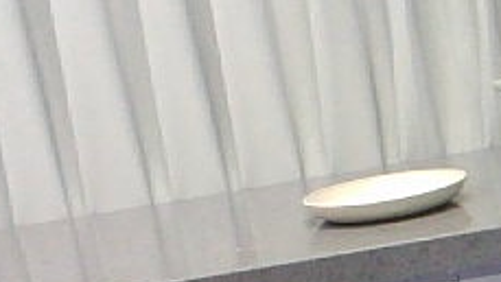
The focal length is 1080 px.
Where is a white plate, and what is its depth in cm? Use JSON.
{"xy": [394, 193], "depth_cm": 130.7}
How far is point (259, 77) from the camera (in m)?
1.674
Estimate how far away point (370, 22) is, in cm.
176.1
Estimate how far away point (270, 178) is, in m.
1.715
